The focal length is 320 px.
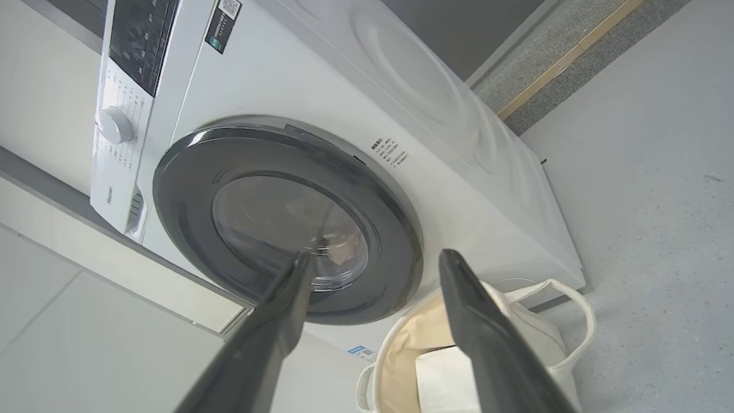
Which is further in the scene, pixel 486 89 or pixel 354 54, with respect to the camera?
pixel 486 89

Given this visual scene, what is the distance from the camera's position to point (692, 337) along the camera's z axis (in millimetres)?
403

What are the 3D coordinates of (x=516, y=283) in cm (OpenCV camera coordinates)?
(27.0, 14.0, 56.1)

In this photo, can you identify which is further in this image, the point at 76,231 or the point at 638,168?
the point at 76,231

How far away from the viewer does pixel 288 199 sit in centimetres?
55.8

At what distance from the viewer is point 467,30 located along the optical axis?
1.128m

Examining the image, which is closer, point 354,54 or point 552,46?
point 354,54

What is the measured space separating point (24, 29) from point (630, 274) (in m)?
2.218

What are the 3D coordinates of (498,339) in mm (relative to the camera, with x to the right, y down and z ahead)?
(31, 32, 74)

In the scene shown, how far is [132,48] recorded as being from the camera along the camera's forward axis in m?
0.425

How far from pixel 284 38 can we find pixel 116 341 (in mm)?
2193

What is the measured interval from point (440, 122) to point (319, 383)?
115.8 cm

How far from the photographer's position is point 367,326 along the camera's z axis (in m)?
0.756

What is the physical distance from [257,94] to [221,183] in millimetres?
196

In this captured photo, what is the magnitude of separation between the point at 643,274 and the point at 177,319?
2432mm

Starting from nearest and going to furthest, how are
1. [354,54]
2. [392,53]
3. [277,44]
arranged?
[277,44] < [354,54] < [392,53]

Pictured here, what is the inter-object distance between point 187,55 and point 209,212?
28.6 cm

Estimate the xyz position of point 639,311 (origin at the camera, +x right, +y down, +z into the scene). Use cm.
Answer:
(43.2, 16.8, 47.6)

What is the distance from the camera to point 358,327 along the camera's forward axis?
2.516 feet

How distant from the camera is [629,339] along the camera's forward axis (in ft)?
1.527

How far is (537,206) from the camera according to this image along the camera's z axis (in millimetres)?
597

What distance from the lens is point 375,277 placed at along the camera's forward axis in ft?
1.942

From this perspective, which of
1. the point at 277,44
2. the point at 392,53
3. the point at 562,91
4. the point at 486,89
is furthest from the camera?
the point at 486,89
